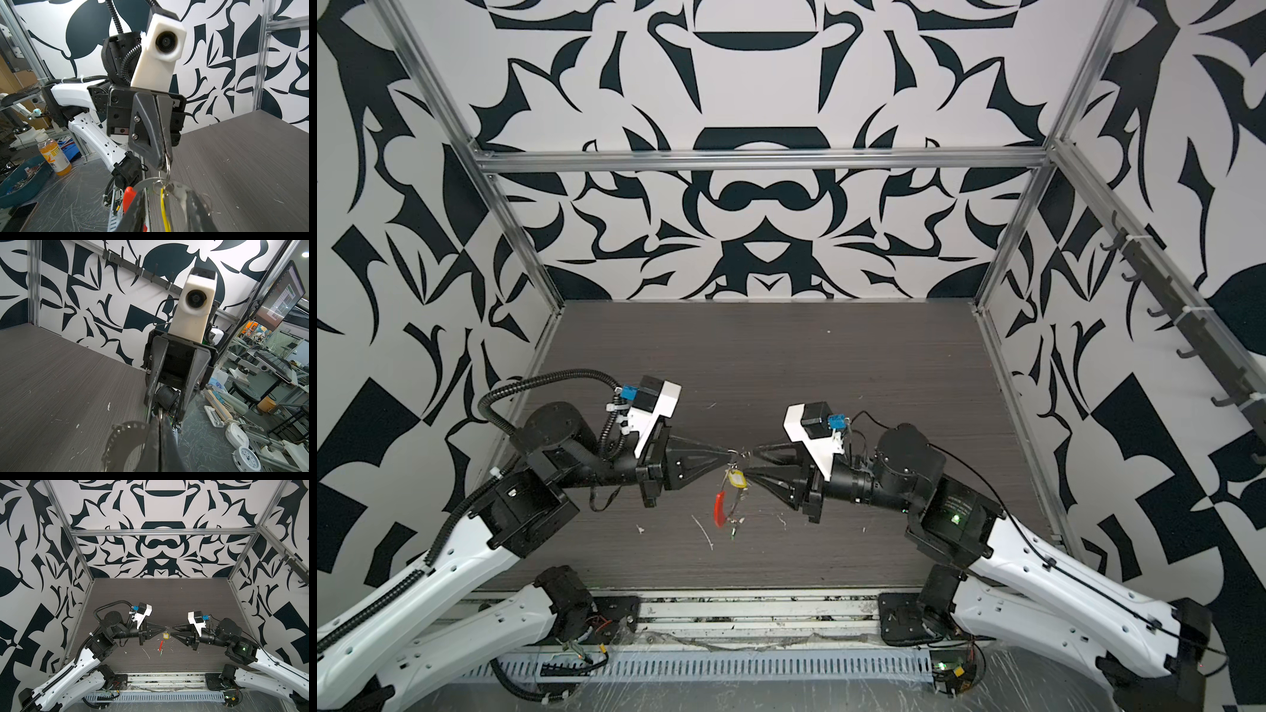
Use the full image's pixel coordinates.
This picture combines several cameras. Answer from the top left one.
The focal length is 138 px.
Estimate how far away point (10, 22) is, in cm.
48.2
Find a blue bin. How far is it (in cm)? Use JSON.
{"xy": [20, 185], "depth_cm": 57.9}
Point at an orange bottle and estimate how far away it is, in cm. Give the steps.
Pixel: (54, 156)
Opposite edges: (39, 133), (66, 173)
Size in pixels = sqrt((66 - 39)^2 + (173 - 133)^2) = 48 px
Real size: about 20.5 cm
Distance from the camera = focal length * real size / size in pixels = 138 * 20.5 / 48 = 58.9 cm
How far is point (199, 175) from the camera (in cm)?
51.9
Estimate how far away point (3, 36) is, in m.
0.512
